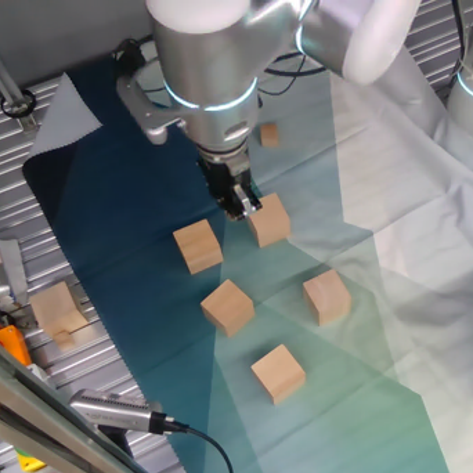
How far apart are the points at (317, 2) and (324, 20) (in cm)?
1.9
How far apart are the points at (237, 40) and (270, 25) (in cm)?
4.0
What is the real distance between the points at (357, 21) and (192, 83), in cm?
17.4
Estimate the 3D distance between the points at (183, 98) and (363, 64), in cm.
19.2
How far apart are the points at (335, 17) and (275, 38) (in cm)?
6.5
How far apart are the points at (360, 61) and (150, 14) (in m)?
0.20
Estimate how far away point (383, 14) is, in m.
0.61
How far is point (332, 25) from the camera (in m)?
0.62
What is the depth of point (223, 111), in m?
0.69
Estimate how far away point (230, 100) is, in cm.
67.3
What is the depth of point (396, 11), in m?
0.62
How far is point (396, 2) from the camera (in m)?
0.61
